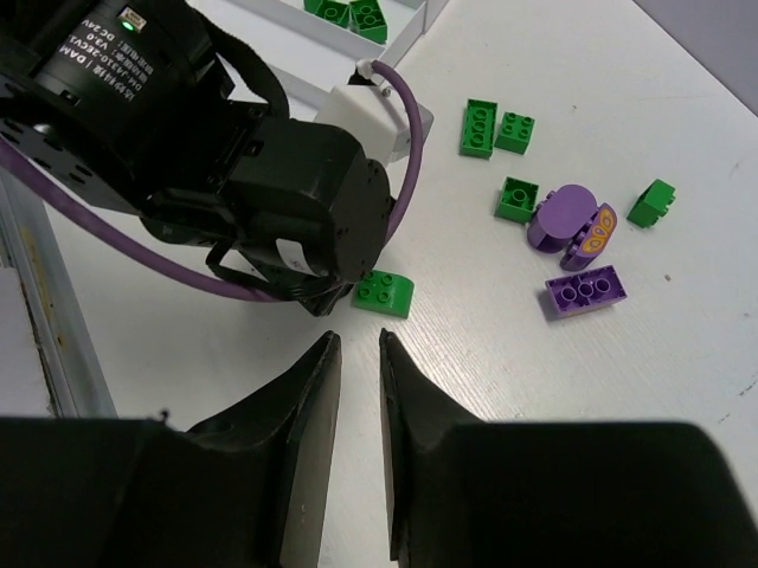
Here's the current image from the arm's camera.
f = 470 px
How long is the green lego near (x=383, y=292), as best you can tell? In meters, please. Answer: 0.048 m
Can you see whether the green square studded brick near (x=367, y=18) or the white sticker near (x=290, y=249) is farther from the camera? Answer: the green square studded brick
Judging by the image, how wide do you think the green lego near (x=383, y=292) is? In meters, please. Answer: 0.034 m
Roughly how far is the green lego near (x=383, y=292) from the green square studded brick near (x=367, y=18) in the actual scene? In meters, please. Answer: 0.324 m
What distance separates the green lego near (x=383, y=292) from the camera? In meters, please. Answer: 0.395 m
